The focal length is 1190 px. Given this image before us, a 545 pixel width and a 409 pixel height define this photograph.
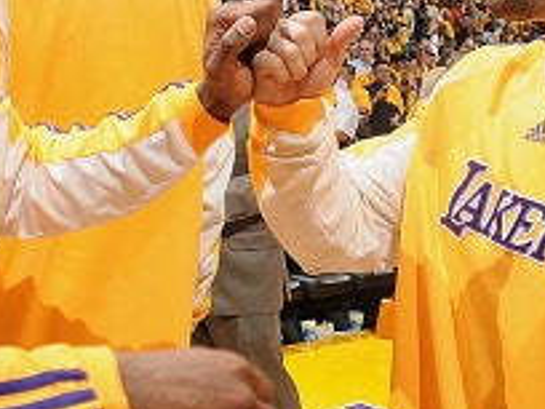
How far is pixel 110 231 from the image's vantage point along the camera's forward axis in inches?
103

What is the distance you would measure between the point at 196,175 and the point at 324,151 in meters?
0.86

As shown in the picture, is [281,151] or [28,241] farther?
[28,241]

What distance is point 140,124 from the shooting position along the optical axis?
6.72 feet

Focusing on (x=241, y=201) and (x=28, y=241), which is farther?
(x=241, y=201)

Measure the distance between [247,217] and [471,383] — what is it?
3.18 meters

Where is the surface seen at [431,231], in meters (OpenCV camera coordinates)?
(0.26, 0.04, 1.99)

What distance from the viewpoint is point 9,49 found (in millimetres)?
2608

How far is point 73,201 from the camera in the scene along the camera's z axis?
2.08 meters

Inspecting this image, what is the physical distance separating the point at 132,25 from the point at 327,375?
14.8 ft

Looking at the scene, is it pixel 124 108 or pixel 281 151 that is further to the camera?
pixel 124 108

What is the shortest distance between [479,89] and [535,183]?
0.25 m

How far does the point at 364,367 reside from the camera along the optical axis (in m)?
7.19

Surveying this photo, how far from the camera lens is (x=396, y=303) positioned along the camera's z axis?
206cm

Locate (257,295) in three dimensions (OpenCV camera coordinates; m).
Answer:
(-0.06, 0.36, 4.88)

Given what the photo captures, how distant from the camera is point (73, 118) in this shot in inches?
105

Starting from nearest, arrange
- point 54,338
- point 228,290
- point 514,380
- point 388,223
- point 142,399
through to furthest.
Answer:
1. point 142,399
2. point 514,380
3. point 388,223
4. point 54,338
5. point 228,290

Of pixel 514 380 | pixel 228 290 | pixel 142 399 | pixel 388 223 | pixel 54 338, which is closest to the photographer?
pixel 142 399

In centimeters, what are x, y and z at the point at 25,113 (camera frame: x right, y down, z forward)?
(-55, -20, 264)

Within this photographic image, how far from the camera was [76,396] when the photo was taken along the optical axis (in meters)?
1.20

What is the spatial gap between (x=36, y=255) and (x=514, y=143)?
3.63 feet

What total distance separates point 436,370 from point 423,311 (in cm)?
10

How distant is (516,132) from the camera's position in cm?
195
